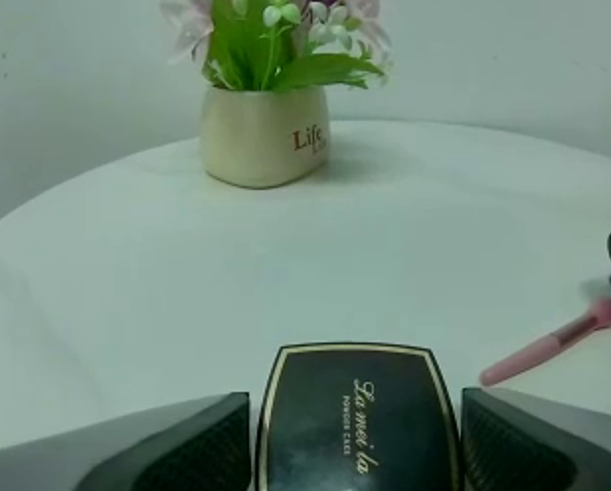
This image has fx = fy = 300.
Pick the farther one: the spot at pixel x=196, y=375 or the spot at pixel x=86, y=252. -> The spot at pixel x=86, y=252 is further away.
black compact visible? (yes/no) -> Yes.
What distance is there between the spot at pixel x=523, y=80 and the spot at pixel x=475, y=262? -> 48.0 cm
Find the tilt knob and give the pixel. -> I can't spot any tilt knob.
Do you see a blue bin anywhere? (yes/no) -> No.
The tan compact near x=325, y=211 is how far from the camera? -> I don't see a tan compact.
